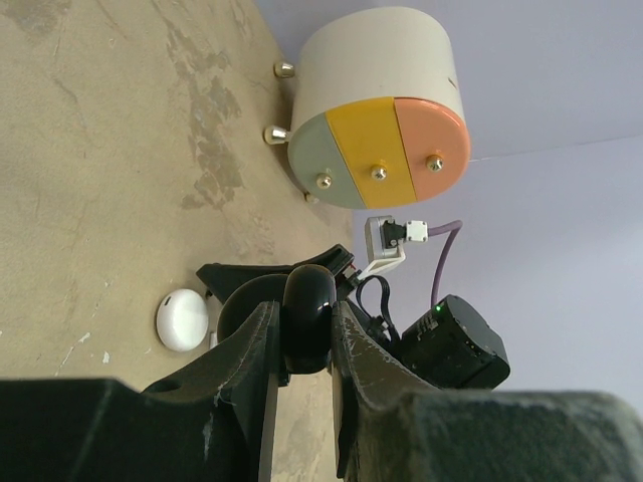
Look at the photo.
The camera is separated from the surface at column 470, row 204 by 88.6 cm.
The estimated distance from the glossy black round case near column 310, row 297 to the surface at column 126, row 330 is 19.1 cm.
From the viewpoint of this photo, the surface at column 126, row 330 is 27.3 cm away.
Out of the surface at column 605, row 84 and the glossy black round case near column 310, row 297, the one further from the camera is the surface at column 605, row 84.
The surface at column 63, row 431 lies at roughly 3.1 cm from the camera.
